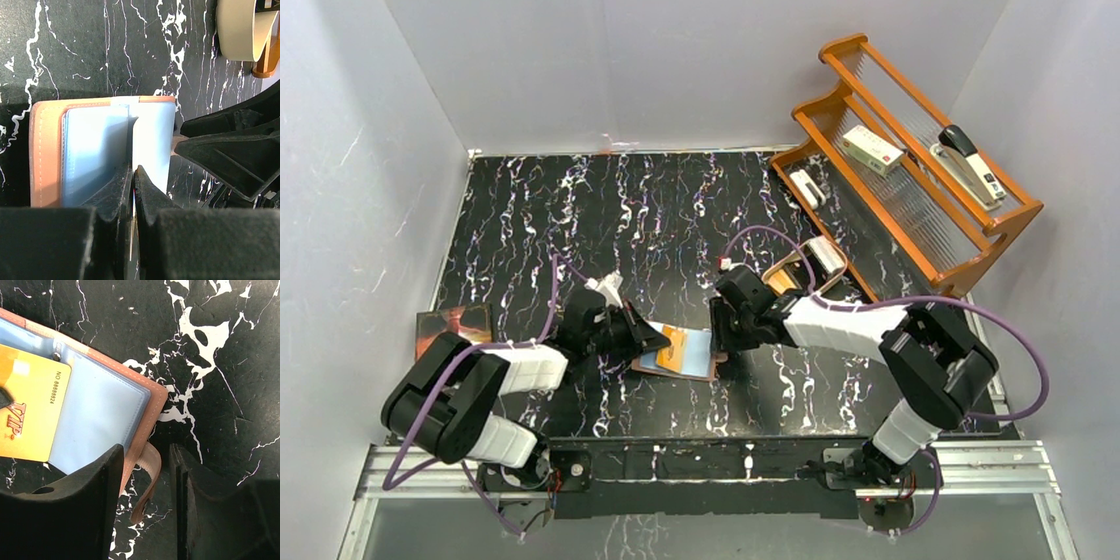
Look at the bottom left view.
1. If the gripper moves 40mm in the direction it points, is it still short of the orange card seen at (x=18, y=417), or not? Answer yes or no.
no
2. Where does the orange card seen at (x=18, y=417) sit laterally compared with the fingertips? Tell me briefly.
Probably 87mm left.
